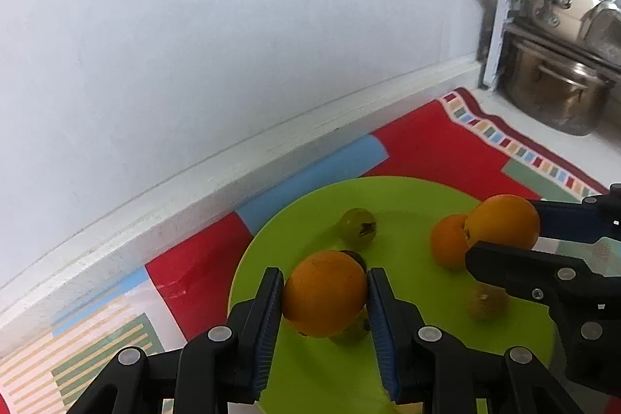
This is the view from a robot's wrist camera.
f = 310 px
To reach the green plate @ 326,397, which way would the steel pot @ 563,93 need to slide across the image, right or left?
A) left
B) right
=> A
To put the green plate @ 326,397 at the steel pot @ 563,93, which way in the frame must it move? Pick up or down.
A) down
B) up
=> B
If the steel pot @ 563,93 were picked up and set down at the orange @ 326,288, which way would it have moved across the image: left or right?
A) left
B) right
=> A
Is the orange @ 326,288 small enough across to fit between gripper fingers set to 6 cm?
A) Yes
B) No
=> A
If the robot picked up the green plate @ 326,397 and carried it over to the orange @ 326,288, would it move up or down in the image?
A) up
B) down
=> A
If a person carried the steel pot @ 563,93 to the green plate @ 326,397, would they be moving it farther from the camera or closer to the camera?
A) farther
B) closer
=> B
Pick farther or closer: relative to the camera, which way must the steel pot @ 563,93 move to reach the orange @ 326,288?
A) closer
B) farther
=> A
